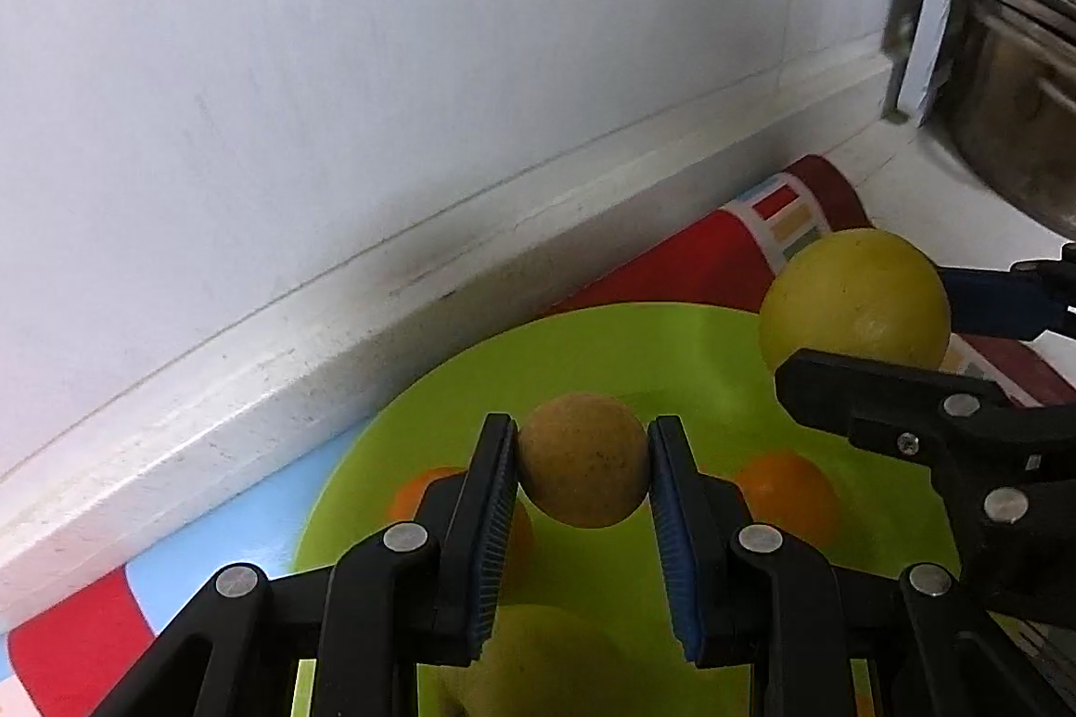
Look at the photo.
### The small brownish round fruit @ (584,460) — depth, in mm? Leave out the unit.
104

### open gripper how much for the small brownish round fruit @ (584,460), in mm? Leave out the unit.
26

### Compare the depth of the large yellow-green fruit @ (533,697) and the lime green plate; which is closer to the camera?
large yellow-green fruit

